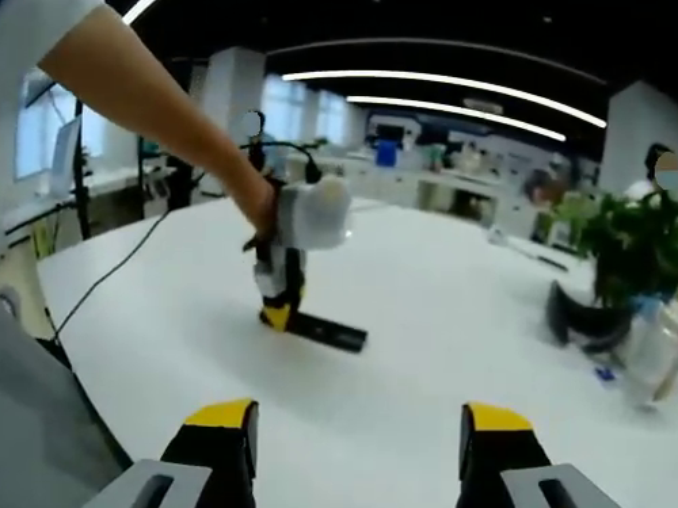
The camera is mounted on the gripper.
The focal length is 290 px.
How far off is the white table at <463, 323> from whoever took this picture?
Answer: Roughly 0.41 m
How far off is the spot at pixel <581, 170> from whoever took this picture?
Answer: Roughly 3.69 m
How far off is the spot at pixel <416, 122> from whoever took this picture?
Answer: Roughly 4.97 m
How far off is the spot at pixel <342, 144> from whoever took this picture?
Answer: Roughly 5.44 m
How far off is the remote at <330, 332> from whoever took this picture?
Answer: Roughly 0.36 m
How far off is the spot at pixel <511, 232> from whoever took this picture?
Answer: Roughly 2.33 m
